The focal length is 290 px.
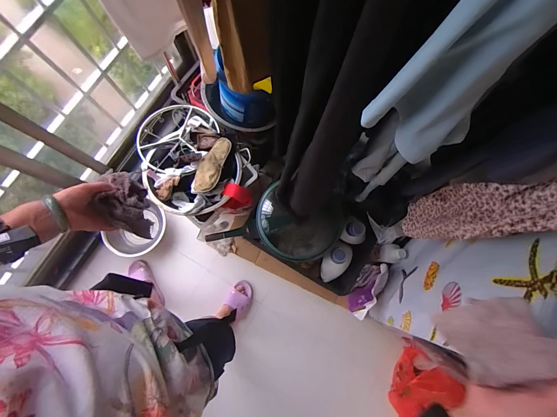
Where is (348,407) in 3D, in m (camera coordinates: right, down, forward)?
(0.292, 0.829, 1.188)

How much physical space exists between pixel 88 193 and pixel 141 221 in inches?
4.03

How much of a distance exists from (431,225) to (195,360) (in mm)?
653

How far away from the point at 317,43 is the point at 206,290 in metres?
1.189

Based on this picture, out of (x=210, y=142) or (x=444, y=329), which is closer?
(x=444, y=329)

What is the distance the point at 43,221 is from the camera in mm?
457

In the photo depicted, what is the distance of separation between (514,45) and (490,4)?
0.036 m

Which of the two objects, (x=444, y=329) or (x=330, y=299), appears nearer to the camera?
(x=444, y=329)

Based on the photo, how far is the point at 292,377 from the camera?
1.264 meters

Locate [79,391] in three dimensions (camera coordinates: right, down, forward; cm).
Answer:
(-15.1, 13.9, 21.6)

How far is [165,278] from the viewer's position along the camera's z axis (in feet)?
4.265

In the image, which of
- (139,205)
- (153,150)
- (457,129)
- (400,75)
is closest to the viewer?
(400,75)

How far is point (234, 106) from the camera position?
1106 millimetres

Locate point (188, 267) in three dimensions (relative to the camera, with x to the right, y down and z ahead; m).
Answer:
(-0.419, 0.276, 1.326)

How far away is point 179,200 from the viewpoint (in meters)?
1.027

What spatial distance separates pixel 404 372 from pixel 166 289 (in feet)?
3.558

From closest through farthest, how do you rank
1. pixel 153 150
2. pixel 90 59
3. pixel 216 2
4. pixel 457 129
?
pixel 457 129 < pixel 216 2 < pixel 153 150 < pixel 90 59

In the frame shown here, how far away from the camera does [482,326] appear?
0.399 metres

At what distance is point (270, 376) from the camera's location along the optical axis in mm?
1280

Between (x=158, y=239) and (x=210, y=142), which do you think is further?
(x=158, y=239)

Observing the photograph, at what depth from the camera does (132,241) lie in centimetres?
131.6

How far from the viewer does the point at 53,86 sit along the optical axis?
3.519 ft

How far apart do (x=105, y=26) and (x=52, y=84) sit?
0.990 feet
